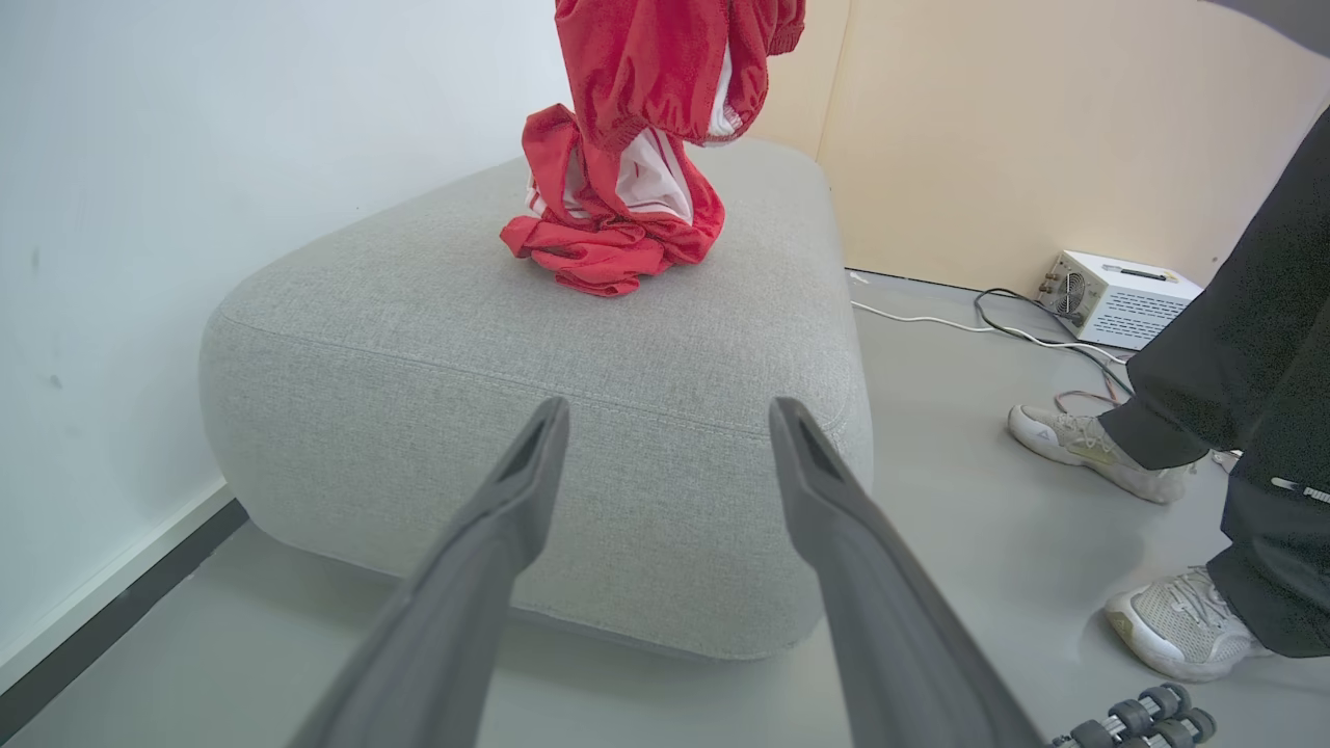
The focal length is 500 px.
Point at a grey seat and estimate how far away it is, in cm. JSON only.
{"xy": [540, 342], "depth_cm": 36.3}
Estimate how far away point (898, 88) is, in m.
1.23
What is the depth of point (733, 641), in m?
0.41
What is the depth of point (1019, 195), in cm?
129.0
